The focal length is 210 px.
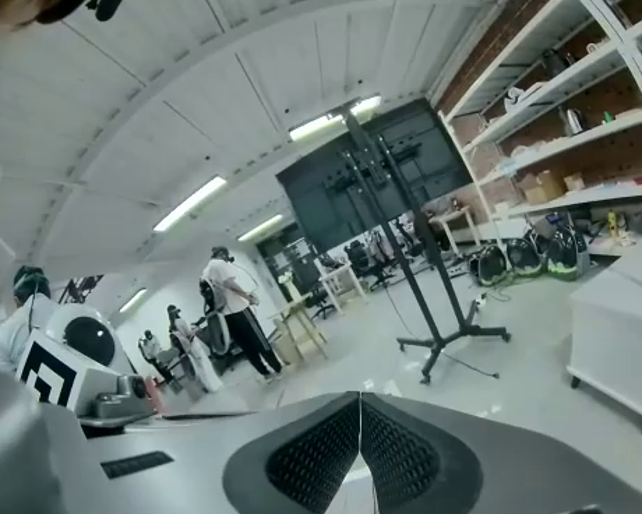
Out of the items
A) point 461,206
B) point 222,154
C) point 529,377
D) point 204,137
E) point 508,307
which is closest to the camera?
point 529,377

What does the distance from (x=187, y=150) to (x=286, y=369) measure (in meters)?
2.93

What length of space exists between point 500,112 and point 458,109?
64.7cm

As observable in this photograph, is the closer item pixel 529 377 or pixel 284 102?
pixel 529 377

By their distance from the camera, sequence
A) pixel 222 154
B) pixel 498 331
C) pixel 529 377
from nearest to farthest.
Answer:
pixel 529 377 < pixel 498 331 < pixel 222 154

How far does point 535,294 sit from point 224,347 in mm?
3098

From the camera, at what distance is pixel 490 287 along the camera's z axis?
1.69m

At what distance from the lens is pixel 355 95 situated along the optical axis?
2.75 m

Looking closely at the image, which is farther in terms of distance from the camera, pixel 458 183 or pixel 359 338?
pixel 359 338

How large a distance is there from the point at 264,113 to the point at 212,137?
0.66 metres

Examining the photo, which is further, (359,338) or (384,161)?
(359,338)

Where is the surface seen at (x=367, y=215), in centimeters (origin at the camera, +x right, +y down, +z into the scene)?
(29.9, -27.6, 137.3)

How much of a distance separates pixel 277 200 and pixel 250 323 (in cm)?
326.5

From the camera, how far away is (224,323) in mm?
2283

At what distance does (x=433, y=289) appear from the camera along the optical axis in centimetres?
249.3

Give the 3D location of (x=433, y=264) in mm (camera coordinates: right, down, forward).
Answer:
(2065, 100, 3577)

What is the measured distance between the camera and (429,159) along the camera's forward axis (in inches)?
48.86

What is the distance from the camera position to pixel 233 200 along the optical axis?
407.3cm

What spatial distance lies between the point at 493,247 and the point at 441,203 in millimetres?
2424

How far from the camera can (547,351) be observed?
2.179ft

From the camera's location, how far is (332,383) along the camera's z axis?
5.450 feet

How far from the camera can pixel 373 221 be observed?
1361mm

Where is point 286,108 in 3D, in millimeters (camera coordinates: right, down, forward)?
(-487, -1892, 2530)
